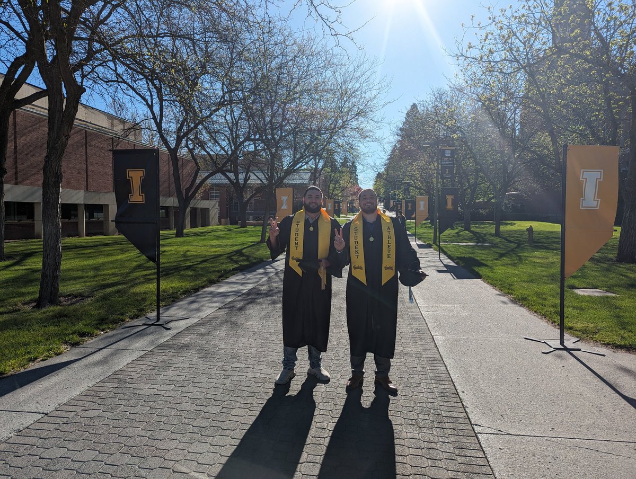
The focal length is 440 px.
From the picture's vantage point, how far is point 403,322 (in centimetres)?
689

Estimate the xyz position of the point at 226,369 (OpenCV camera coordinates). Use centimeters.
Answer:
(-98, 139, 469)

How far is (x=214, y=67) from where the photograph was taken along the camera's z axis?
906 cm

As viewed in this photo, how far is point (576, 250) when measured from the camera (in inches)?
233

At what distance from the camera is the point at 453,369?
4.72 metres

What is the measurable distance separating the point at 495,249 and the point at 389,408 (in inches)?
677

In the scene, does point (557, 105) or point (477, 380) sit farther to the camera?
point (557, 105)

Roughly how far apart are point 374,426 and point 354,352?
0.87m

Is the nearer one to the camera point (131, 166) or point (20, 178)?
point (131, 166)

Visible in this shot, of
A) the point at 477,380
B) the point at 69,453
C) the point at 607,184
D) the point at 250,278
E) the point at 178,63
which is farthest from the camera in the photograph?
the point at 250,278

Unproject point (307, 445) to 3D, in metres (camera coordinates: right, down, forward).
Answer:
(-0.07, 1.47, 3.14)

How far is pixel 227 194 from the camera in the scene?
199ft

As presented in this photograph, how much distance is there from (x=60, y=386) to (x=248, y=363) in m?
1.81

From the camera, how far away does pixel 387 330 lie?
417cm

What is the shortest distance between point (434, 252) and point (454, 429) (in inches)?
596

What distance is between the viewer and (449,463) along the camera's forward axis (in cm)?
292

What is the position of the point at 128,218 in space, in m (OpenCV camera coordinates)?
(-2.96, -0.33, 6.87)

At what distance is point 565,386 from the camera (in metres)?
4.24

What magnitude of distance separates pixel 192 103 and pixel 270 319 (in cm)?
447

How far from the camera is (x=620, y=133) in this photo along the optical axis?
17172 millimetres

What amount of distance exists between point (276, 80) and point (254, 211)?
159 feet

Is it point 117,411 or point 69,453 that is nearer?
point 69,453

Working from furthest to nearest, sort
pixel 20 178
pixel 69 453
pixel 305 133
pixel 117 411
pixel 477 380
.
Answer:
1. pixel 20 178
2. pixel 305 133
3. pixel 477 380
4. pixel 117 411
5. pixel 69 453
